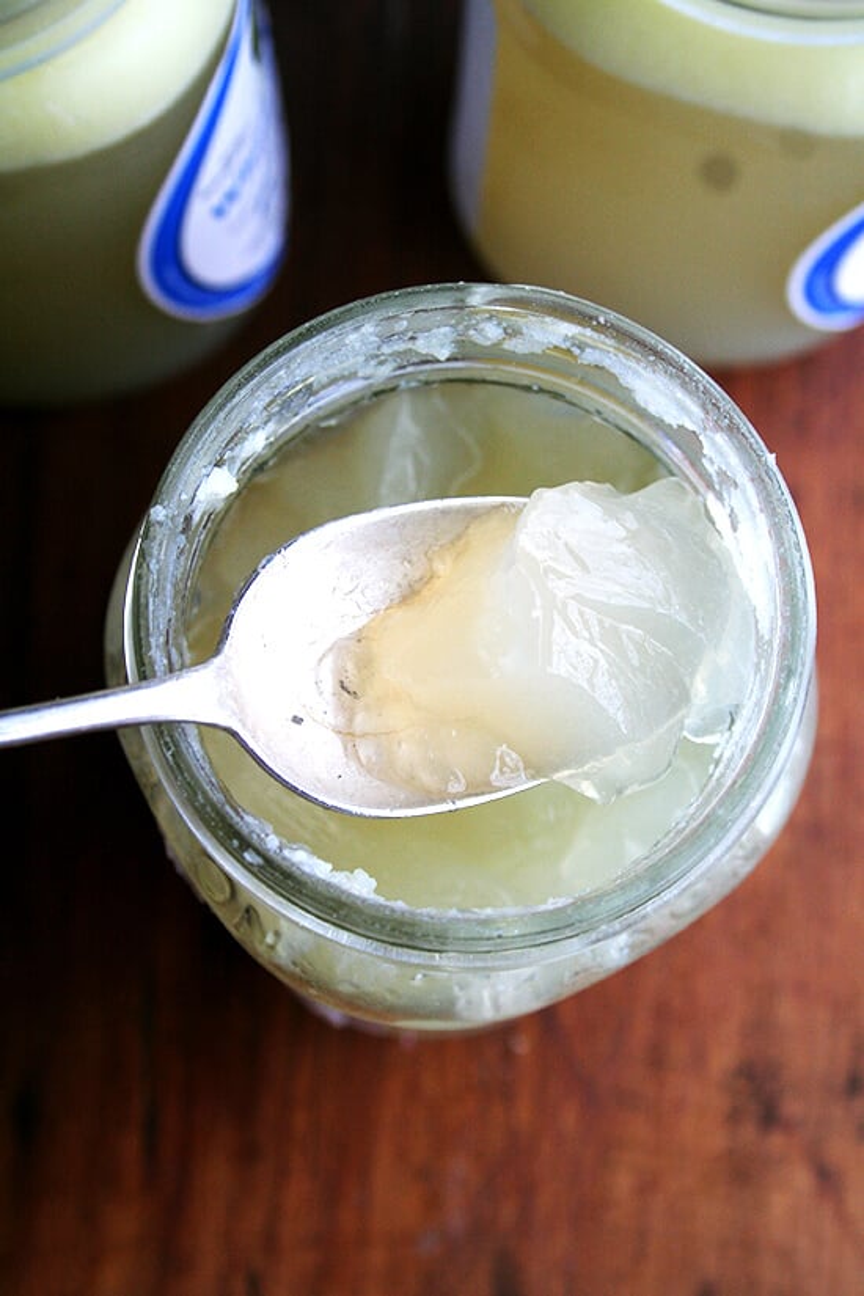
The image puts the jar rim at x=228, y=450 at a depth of 27.4 cm.
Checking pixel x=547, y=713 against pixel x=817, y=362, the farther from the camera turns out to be pixel x=817, y=362.
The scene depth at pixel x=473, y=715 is 26.5 cm.
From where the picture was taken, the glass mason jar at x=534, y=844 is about 27.2 cm away.
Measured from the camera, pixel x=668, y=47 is 27.3 cm away.
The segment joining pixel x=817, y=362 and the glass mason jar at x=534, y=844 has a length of 10.6 cm.
